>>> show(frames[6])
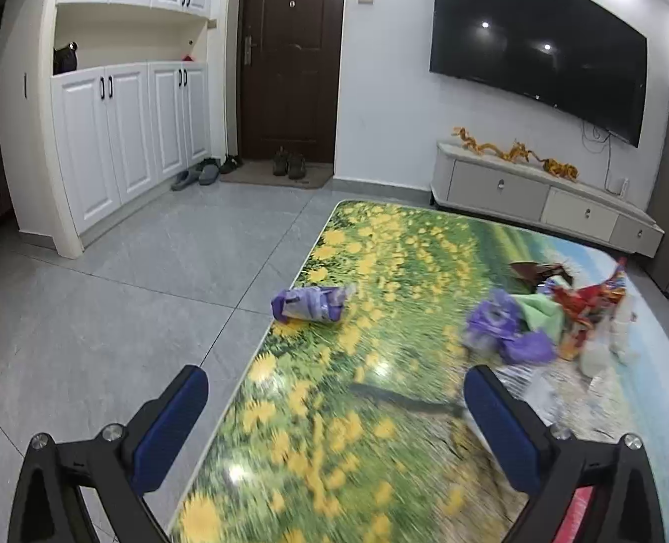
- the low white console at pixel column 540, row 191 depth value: 1355 millimetres.
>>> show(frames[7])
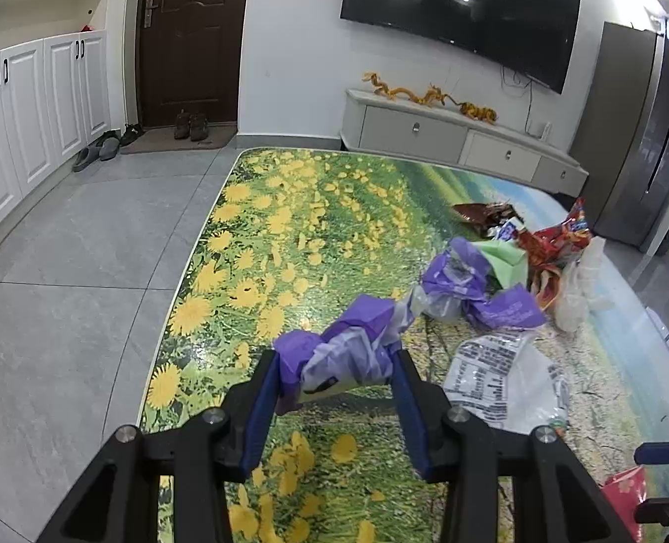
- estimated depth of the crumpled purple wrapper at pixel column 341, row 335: 118 millimetres.
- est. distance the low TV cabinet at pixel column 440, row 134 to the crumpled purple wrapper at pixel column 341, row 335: 1623 millimetres.
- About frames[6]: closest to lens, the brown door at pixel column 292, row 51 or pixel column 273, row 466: Pixel column 273, row 466.
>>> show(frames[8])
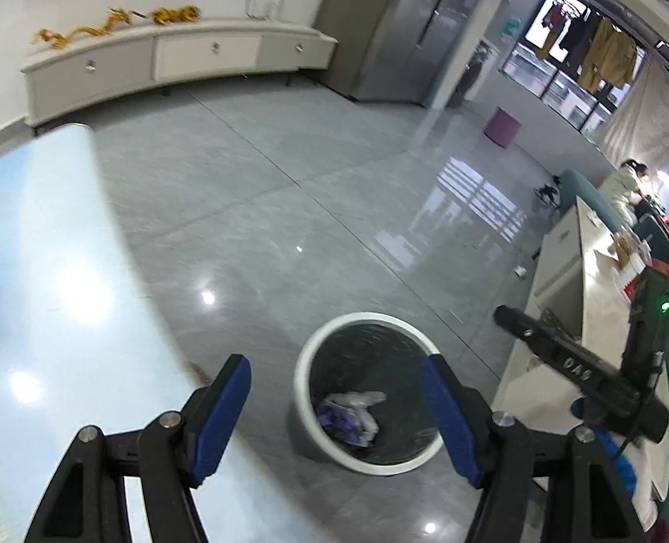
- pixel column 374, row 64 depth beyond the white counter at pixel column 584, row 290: 1104 millimetres.
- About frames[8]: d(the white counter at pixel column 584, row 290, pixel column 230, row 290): 849 millimetres.
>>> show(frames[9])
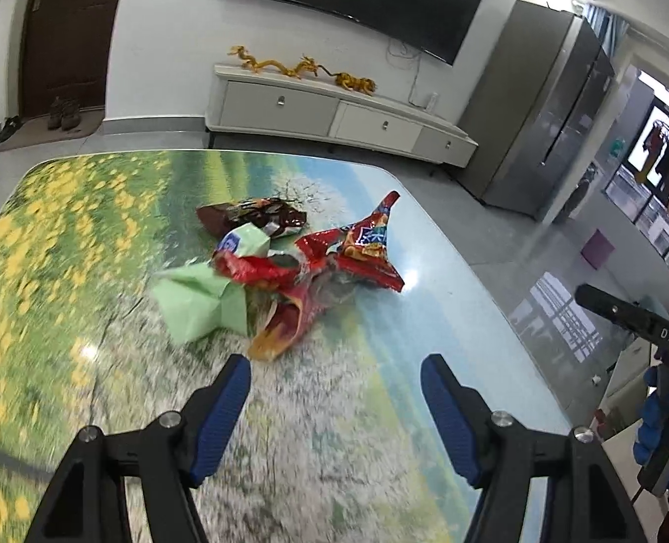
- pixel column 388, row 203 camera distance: 253 millimetres.
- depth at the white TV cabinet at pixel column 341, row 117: 1498 millimetres.
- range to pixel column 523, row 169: 1909 millimetres.
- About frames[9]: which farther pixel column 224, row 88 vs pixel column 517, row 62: Pixel column 517, row 62.
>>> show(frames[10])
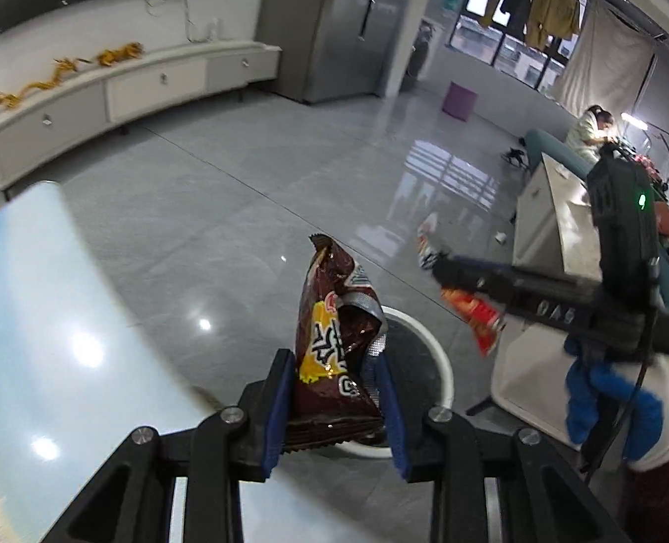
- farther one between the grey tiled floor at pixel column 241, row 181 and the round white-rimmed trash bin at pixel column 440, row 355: The grey tiled floor.
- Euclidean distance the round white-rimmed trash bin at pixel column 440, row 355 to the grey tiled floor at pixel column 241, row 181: 976 millimetres.
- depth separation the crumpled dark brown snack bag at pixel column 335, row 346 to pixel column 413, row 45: 2131 millimetres.
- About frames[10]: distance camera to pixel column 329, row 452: 568 millimetres.
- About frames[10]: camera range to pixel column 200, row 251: 845 millimetres.
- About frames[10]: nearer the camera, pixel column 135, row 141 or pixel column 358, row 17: Pixel column 135, row 141.
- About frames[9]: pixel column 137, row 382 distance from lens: 154 millimetres.
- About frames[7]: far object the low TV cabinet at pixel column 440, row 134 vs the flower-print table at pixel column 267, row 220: The low TV cabinet.
